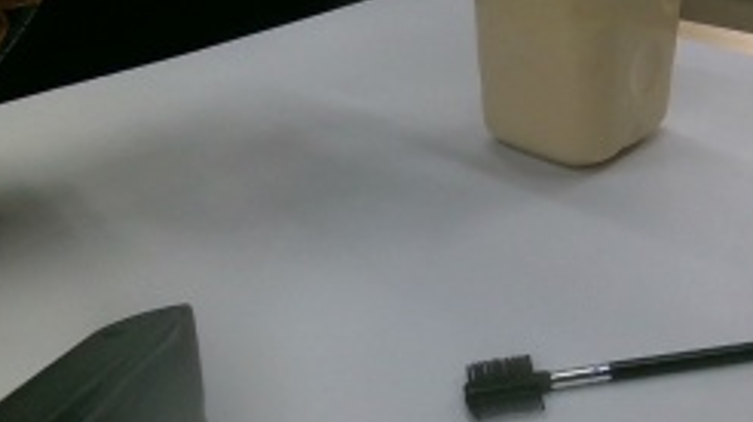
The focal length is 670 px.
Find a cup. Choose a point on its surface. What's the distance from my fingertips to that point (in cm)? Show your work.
Where the fingertips would meet: at (513, 321), depth ≈ 11.2 cm
Cup: at (576, 32), depth ≈ 29.7 cm
Forward = object depth - fingertip depth = 29.7 - 11.2 = 18.5 cm
Right of the fingertips ≈ 4.3 cm
Down from the fingertips ≈ -11.9 cm
Distance = sqrt(forward^2 + right^2 + down^2) = sqrt(18.5^2 + 4.3^2 + (-11.9)^2) = 22.4 cm
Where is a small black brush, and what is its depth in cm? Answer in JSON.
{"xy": [641, 371], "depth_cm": 22.8}
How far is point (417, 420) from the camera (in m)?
0.221
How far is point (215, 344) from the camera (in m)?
0.261
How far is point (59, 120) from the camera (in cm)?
46.7
